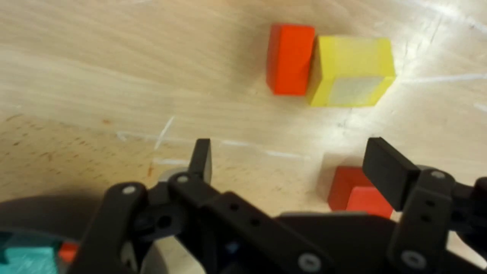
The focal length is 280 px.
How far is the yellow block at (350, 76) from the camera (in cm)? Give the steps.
Actual size ≈ 3.8 cm
Edges: (350, 106), (351, 36)
Apparent size = √((351 − 350)² + (106 − 36)²) = 70 px
Distance = focal length × actual size ÷ apparent size = 280 × 3.8 ÷ 70 = 15.2 cm
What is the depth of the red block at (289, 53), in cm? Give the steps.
Actual size ≈ 3.9 cm
Edges: (284, 95), (293, 24)
Apparent size = √((293 − 284)² + (95 − 24)²) = 72 px
Distance = focal length × actual size ÷ apparent size = 280 × 3.9 ÷ 72 = 15.2 cm
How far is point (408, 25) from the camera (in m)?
0.18
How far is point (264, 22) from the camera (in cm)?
17.7
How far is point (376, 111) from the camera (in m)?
0.20
